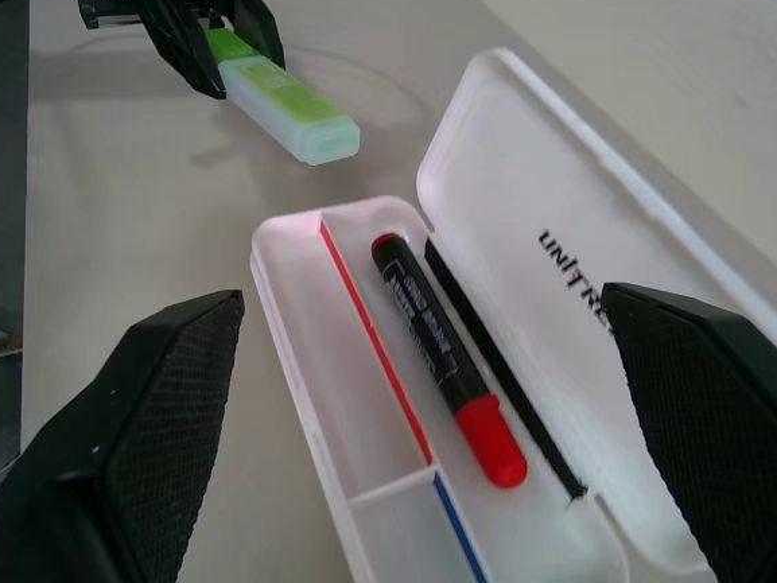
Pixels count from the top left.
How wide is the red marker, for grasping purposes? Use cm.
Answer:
1.7
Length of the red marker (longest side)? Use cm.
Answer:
12.8
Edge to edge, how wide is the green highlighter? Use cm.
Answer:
3.0
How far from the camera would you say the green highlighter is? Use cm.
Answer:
24.6
